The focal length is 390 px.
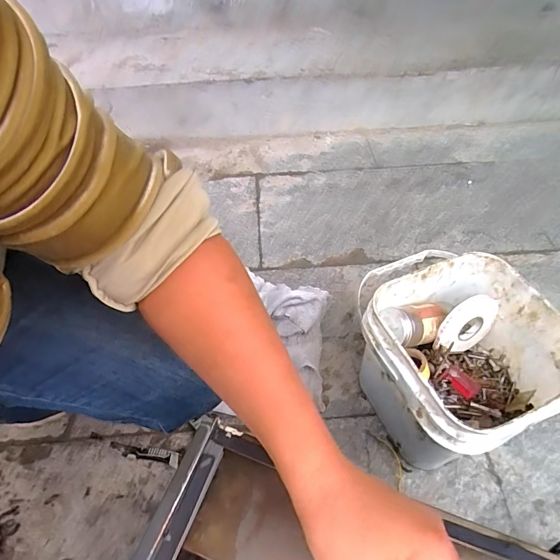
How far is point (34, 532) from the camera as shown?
1.656 ft

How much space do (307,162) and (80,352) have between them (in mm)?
772

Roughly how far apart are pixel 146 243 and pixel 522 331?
19.88 inches

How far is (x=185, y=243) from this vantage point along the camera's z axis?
0.272 meters

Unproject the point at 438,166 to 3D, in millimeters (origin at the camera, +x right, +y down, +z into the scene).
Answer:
(412, -297, 1017)

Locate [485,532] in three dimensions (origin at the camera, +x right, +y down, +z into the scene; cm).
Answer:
(13.9, 17.0, 26.3)

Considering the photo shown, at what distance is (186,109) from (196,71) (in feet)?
0.380

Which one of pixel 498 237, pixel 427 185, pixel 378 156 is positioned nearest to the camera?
pixel 498 237

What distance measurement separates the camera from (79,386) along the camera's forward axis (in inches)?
13.89

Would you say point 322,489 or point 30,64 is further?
point 322,489

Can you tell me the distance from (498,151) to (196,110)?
2.673 ft

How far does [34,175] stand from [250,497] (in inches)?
10.50

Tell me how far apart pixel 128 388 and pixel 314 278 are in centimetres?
45.8

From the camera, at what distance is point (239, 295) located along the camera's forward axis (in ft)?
0.899

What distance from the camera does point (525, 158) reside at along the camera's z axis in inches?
41.76

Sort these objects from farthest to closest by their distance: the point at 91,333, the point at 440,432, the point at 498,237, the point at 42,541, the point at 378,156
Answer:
the point at 378,156
the point at 498,237
the point at 42,541
the point at 440,432
the point at 91,333

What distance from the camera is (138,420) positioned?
390 mm

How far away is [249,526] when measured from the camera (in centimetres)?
29.2

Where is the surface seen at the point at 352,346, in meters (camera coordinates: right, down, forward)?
(0.124, 0.114, 0.667)

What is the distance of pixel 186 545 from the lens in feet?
0.930

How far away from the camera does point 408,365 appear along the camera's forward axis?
1.417 ft
